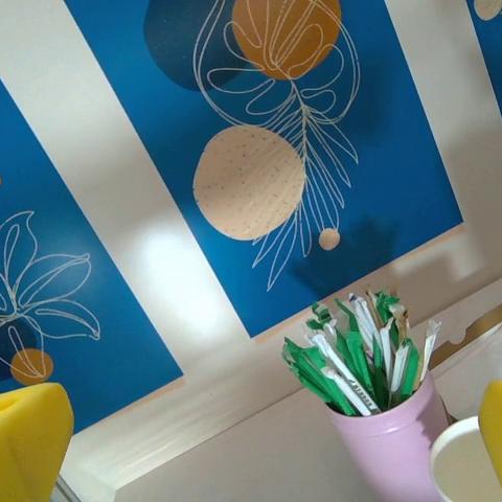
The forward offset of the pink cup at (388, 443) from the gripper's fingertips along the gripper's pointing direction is 18.9 cm.
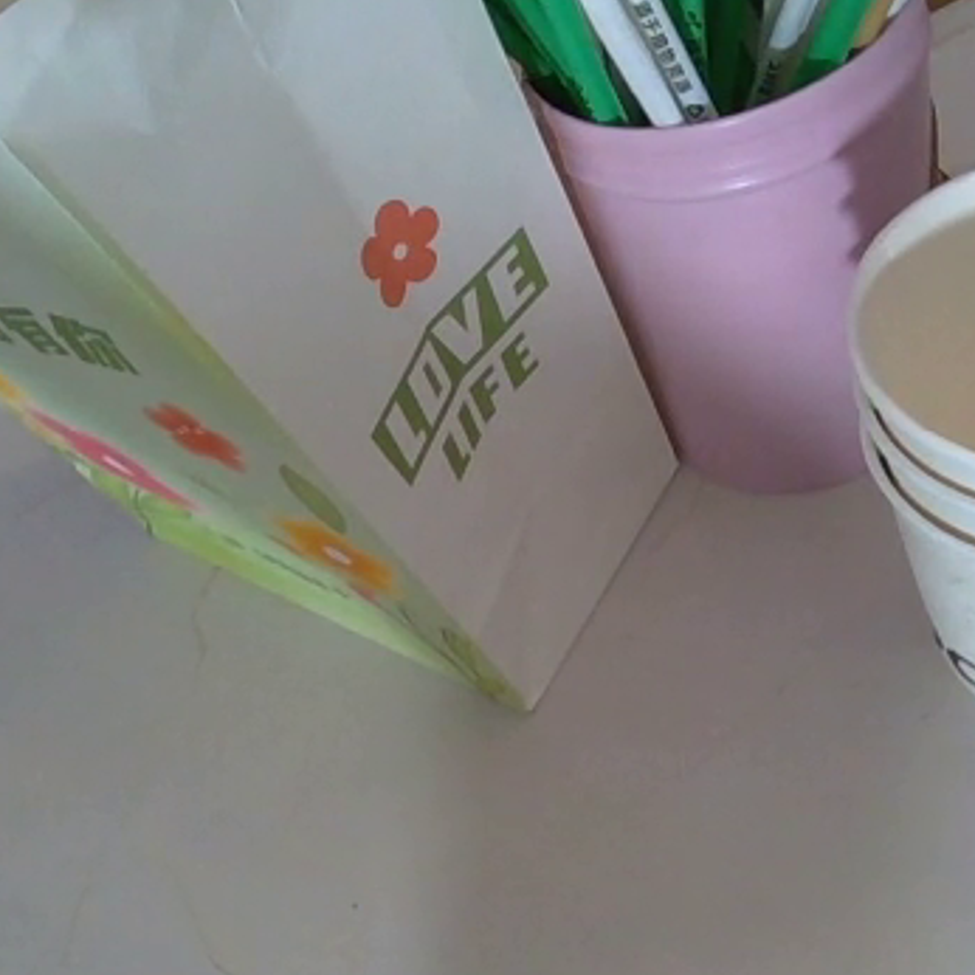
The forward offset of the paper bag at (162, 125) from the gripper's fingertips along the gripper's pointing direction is 14.2 cm.
